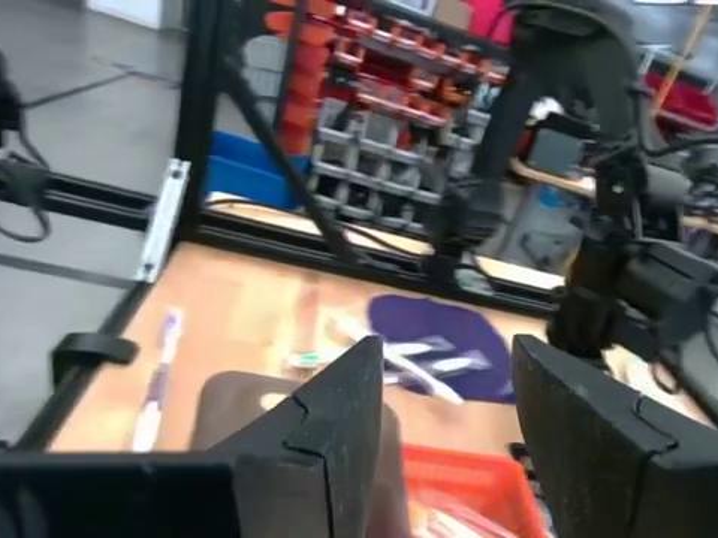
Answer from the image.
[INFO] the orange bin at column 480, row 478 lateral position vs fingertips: 2.2 inches to the right
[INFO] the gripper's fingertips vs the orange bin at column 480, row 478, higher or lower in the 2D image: higher
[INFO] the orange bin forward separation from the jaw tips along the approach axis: 8.1 inches
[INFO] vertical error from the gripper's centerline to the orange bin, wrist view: 9.3 inches down
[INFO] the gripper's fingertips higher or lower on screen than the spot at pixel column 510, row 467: higher
